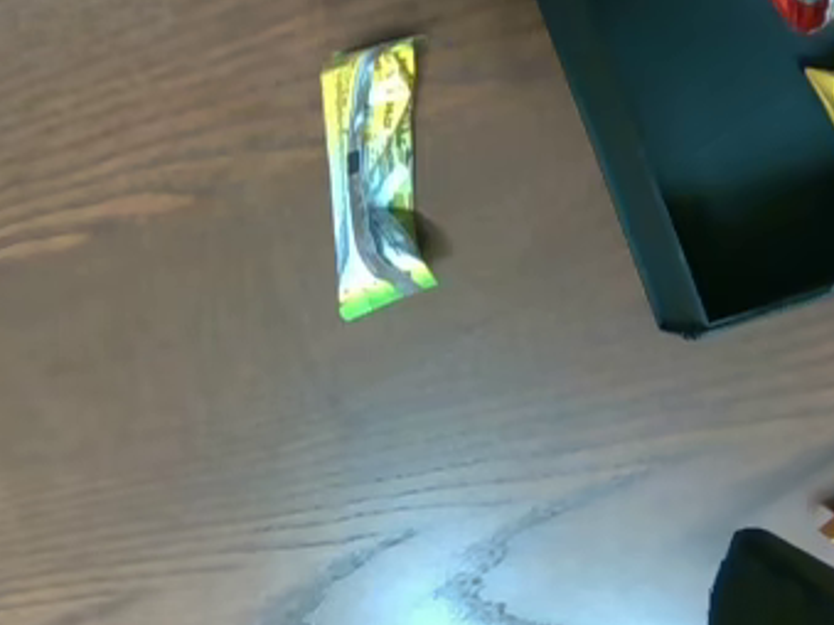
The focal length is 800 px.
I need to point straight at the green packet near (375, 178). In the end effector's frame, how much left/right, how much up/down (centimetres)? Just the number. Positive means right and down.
1.5, 4.1

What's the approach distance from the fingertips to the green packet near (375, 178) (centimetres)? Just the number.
26.4

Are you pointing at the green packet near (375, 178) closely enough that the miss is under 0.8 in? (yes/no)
no

